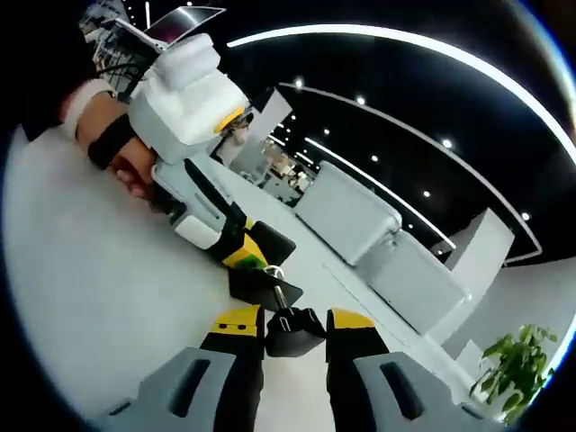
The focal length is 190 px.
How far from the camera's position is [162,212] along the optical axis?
0.144 metres

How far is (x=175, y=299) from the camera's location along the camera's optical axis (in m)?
0.088

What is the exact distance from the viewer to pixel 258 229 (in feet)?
0.547

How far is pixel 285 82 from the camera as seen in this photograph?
138.61 inches

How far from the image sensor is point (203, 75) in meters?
0.079

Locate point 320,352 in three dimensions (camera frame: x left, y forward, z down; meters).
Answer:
(-0.021, 0.138, 0.122)

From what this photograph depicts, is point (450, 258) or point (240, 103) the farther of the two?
point (450, 258)

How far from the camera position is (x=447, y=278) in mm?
481

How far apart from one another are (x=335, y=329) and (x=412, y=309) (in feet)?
2.221

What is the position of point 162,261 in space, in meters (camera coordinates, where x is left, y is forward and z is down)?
(0.092, 0.103, 0.031)

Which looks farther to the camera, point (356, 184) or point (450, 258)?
point (450, 258)

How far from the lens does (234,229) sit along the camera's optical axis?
14.2 centimetres

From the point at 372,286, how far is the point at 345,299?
393 millimetres

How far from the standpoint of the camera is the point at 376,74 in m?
2.024

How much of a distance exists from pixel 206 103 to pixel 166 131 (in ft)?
0.093

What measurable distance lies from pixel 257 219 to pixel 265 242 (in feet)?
0.671

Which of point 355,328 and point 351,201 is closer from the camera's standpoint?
point 355,328

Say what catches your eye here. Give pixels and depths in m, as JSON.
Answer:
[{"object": "clamp", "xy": [294, 331], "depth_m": 0.086}]
